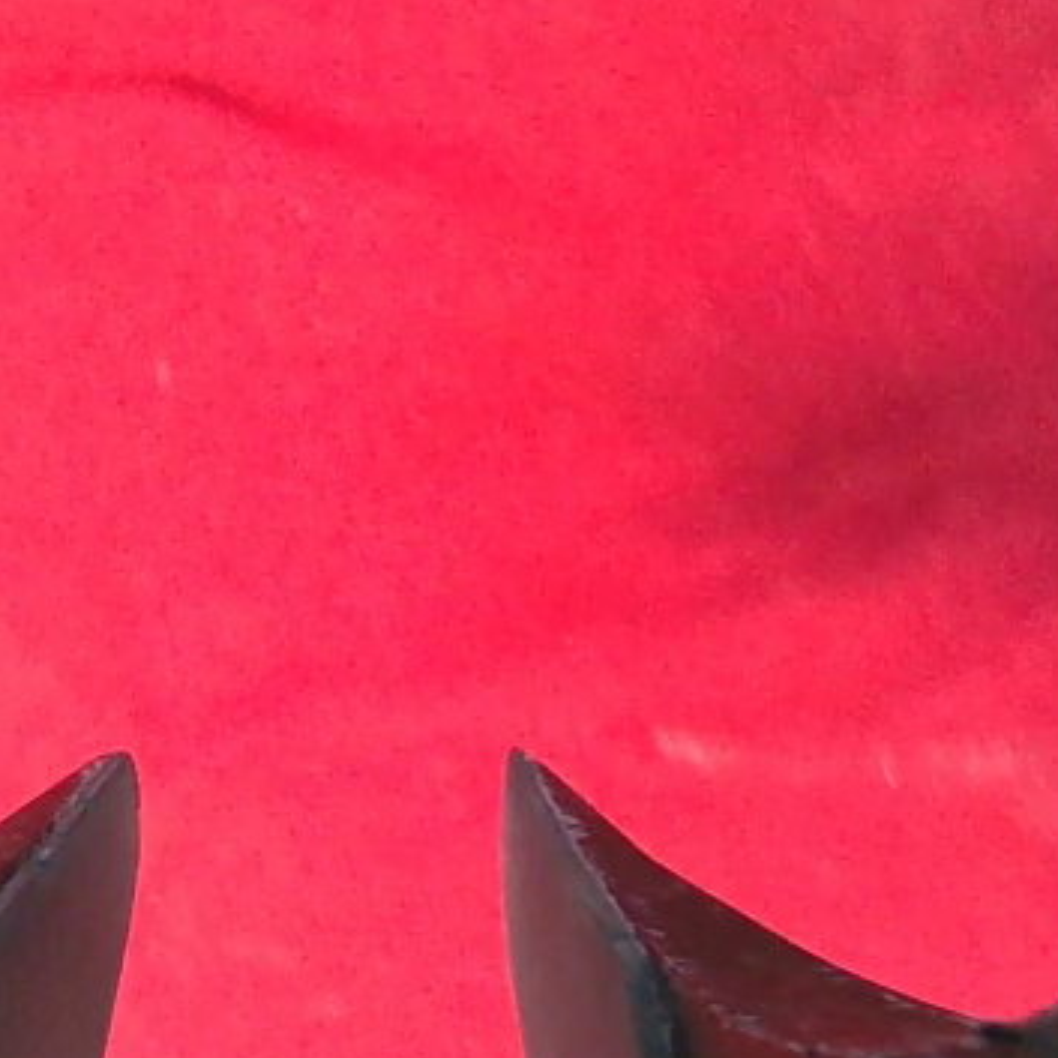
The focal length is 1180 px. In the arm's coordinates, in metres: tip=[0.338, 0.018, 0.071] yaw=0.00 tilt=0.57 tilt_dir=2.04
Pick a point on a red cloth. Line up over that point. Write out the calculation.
Red cloth: at (702, 361)
Where the gripper would land: (425, 624)
Offset right in the picture: about 0.041 m
Offset up in the picture: about 0.046 m
Picture right, in the arm's axes = (cos(yaw), sin(yaw)) = (cos(0.00), sin(0.00)) = (1.000, 0.000)
Picture up, in the arm's axes = (-sin(yaw), cos(yaw)) = (0.000, 1.000)
Move = offset right * picture right + offset up * picture up = 0.041 * (1.000, 0.000) + 0.046 * (0.000, 1.000) = (0.041, 0.046) m
Goal = tip + move = (0.338, 0.018) + (0.041, 0.046) = (0.379, 0.064) m
Distance to move = sqrt(0.041^2 + 0.046^2) = 0.062 m
Lined up to begin with (within 0.02 m)? 0.062 >= 0.02, so no
